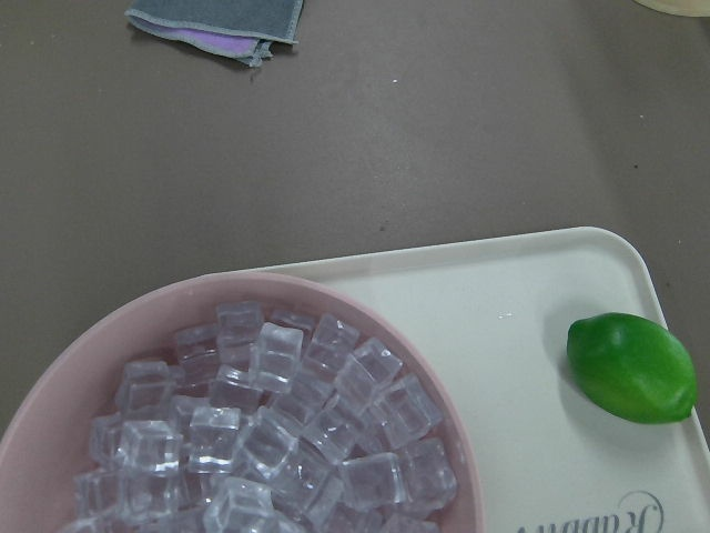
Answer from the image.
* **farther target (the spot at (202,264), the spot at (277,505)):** spot at (202,264)
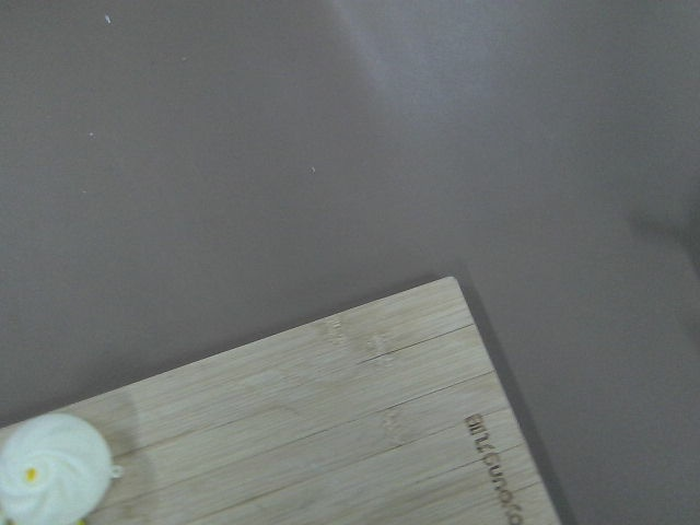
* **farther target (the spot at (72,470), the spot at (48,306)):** spot at (48,306)
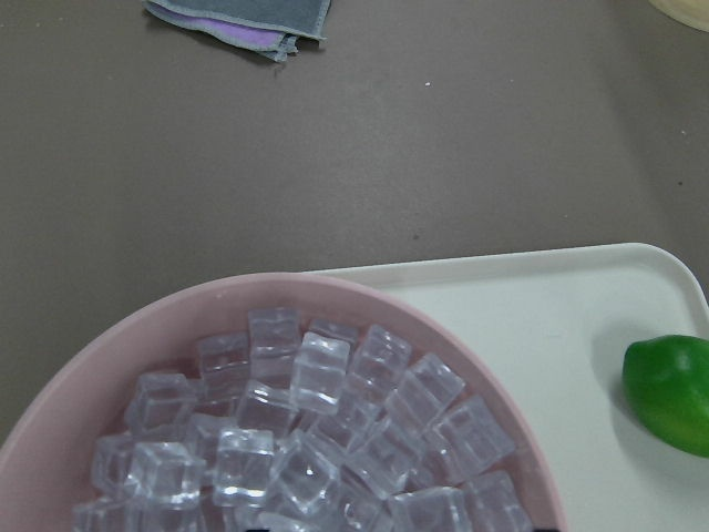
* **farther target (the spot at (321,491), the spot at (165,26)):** spot at (165,26)
